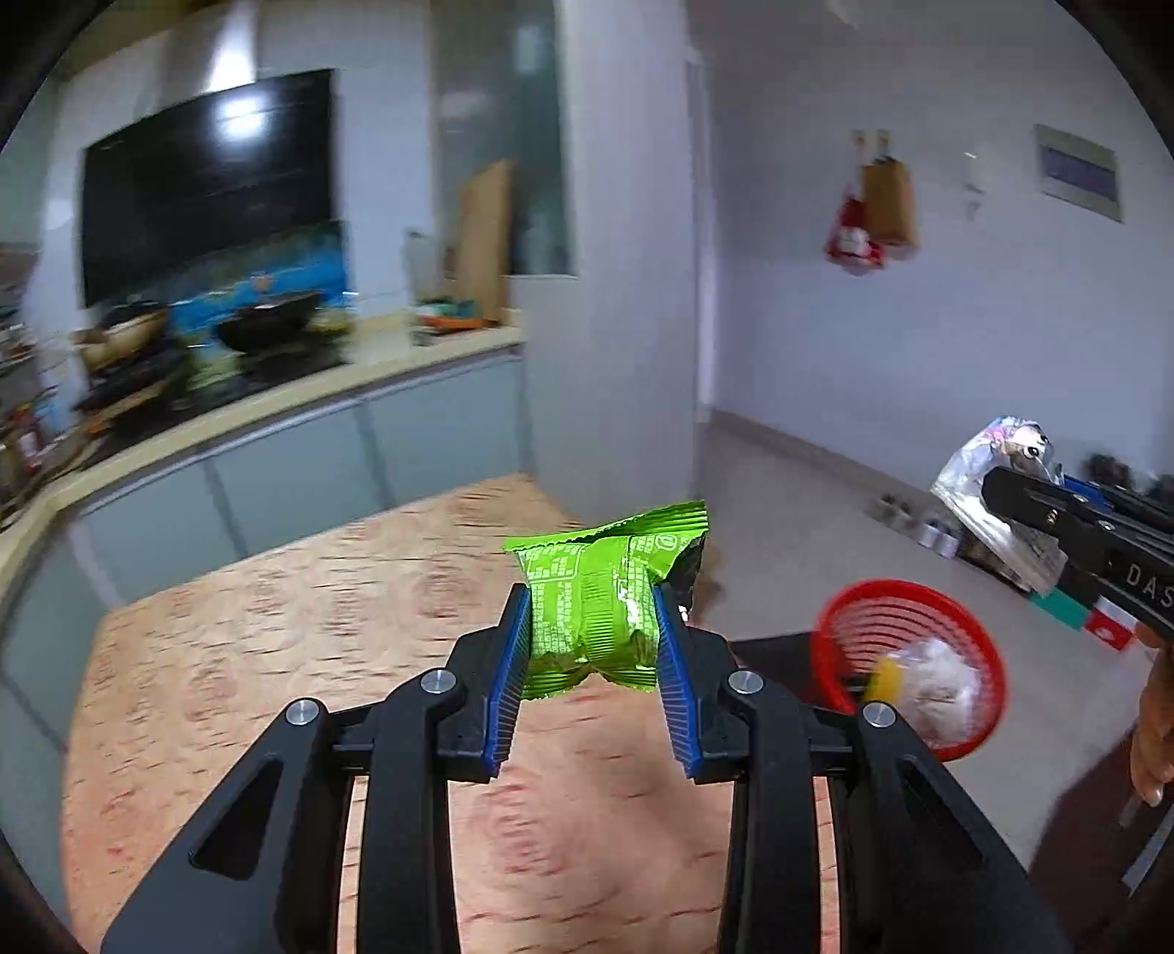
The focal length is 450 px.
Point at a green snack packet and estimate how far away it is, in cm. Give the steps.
Location: (593, 581)
Opposite edges: (605, 525), (626, 685)
Size in the image = sqrt((626 - 605)^2 + (685 - 525)^2) = 161 px
Physical size: about 4.5 cm
Depth = focal length * physical size / size in the image = 450 * 4.5 / 161 = 12.6 cm
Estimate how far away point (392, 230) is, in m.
1.164
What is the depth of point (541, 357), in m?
0.956
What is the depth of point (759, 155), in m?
1.552
